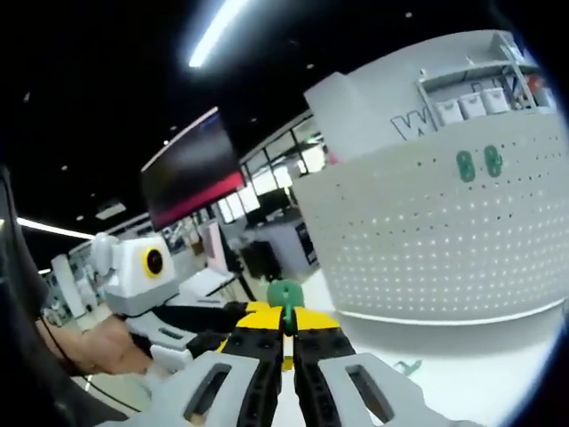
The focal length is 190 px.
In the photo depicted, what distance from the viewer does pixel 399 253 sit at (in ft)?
0.965

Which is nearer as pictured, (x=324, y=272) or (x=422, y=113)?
(x=324, y=272)

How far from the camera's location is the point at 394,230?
11.42 inches

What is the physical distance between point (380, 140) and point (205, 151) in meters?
2.461

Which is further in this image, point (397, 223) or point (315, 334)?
point (397, 223)

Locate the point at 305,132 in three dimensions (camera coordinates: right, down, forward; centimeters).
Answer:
(36.9, -185.8, 366.3)

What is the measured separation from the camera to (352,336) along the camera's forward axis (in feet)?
1.185

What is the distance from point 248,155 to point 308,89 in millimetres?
2893

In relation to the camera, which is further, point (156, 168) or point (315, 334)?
point (156, 168)

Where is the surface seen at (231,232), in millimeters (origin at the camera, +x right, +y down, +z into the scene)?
(-1563, 347, 5074)

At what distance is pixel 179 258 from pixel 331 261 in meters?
4.544

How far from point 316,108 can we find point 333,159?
890 millimetres

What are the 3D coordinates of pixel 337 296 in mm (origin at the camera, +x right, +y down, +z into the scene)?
(128, 197, 446)

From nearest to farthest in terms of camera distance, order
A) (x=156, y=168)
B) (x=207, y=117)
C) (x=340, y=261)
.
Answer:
(x=340, y=261) → (x=207, y=117) → (x=156, y=168)

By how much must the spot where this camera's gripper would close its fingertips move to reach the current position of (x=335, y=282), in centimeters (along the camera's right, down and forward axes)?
(10.5, 9.7, 30.6)

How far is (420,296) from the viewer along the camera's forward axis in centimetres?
28.2

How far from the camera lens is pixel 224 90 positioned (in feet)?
6.593

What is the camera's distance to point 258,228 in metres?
2.830

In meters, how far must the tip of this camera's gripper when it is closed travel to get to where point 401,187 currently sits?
0.237

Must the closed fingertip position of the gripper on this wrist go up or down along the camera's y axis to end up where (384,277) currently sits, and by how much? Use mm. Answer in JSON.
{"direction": "down", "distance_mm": 60}

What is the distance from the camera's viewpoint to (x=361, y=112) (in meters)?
2.244

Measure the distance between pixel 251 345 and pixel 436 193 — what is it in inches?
11.73

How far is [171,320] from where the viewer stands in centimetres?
13.1

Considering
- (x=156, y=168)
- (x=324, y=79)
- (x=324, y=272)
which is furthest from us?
(x=324, y=79)

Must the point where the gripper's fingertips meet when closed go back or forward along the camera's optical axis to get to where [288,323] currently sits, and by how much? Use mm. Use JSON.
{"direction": "back", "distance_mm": 31}

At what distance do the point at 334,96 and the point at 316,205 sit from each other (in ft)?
9.057

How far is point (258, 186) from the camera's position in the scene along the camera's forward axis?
5.240 meters
